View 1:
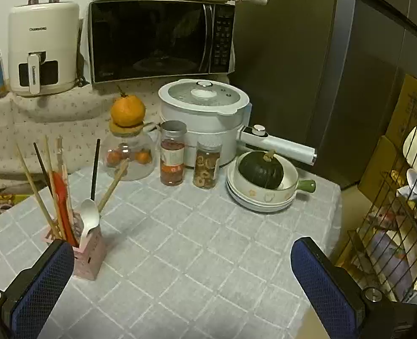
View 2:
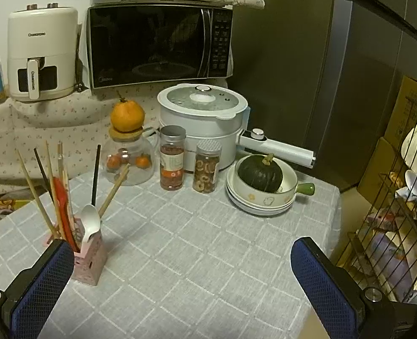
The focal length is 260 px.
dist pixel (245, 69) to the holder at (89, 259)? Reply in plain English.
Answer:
Around 93.1 cm, point to point.
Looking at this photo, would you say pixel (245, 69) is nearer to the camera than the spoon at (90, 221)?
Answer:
no
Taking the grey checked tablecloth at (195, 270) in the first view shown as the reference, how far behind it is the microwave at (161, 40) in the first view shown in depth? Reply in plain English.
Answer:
That's about 23.5 cm.
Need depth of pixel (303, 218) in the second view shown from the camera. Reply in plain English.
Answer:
The depth is 57.5 cm.
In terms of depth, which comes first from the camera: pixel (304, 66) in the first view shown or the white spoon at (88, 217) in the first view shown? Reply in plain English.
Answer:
Pretty sure it's the white spoon at (88, 217) in the first view shown.
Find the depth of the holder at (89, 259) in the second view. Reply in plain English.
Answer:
Its depth is about 34.6 cm.
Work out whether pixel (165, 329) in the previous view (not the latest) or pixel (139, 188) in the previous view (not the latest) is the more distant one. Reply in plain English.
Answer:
It would be pixel (139, 188) in the previous view (not the latest).
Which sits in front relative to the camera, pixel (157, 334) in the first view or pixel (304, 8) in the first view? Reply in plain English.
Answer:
Going with pixel (157, 334) in the first view.
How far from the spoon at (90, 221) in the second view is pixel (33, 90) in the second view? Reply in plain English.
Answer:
Roughly 48.4 cm.
